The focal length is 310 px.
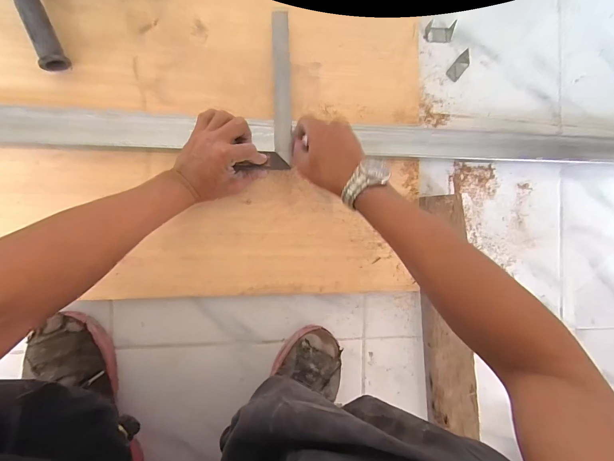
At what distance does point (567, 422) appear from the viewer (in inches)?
7.45

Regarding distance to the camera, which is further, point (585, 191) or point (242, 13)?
point (585, 191)

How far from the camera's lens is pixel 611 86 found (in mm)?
606

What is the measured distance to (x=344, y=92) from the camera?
521 mm

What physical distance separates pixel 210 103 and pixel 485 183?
50.2cm

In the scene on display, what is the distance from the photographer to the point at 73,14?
45.9cm

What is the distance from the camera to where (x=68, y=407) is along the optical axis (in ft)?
1.019

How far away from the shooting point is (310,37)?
0.518 m

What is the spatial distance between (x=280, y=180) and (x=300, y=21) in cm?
26.5

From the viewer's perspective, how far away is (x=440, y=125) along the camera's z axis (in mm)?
565

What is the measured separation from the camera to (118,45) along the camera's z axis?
47.0 cm

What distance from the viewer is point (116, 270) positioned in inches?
18.16

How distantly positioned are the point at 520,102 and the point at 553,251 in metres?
0.287

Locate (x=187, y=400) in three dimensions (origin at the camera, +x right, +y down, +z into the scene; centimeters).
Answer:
(-18.9, 26.7, 49.0)

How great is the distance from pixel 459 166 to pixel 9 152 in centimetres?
70.2

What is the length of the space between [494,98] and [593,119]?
0.807 ft

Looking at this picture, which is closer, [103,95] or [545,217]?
[103,95]

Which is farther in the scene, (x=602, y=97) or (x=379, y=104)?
(x=602, y=97)

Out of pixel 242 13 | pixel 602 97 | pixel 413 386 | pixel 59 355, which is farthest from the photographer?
pixel 602 97

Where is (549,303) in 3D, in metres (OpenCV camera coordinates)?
(0.463, 0.139, 0.593)

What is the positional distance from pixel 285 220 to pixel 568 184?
542mm

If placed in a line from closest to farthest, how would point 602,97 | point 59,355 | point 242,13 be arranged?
point 59,355, point 242,13, point 602,97

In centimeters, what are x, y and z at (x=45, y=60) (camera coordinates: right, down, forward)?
(-35.7, -23.3, 42.5)
